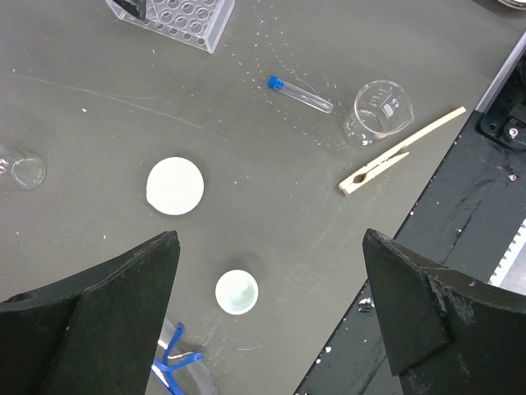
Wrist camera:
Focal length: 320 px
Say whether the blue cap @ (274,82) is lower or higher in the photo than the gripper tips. higher
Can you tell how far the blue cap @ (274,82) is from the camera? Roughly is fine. 39 centimetres
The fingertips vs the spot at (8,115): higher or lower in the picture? lower
